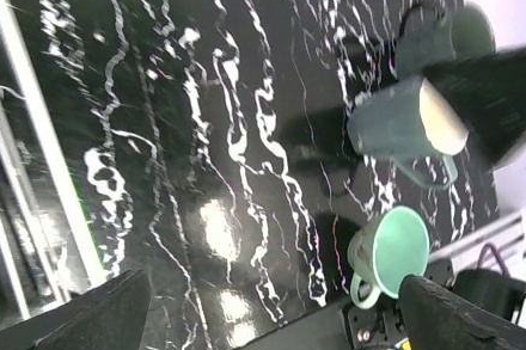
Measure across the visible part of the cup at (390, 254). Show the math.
Real size ≈ 9.5 cm
Edge pixels: (352, 274), (428, 236)
Apparent size = √((428 − 352)² + (274 − 236)²) = 85 px
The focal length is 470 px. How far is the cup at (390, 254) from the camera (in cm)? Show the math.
Distance = focal length × real size / apparent size = 470 × 9.5 / 85 = 52.5 cm
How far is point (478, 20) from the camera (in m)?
0.54
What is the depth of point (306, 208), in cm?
49.3
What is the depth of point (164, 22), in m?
0.40
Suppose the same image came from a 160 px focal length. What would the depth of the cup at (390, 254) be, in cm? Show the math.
Distance = focal length × real size / apparent size = 160 × 9.5 / 85 = 17.9 cm
